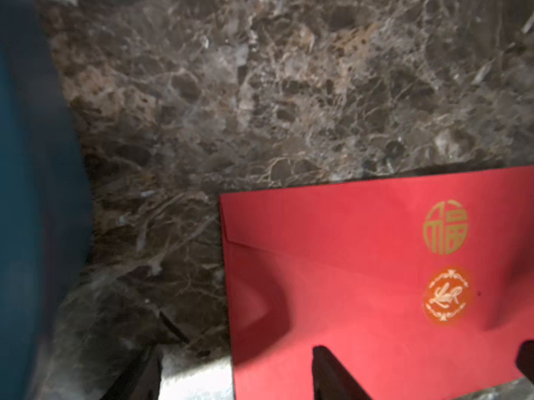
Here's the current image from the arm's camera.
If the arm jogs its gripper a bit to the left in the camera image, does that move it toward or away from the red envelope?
Away from
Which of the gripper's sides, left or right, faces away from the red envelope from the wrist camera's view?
Left
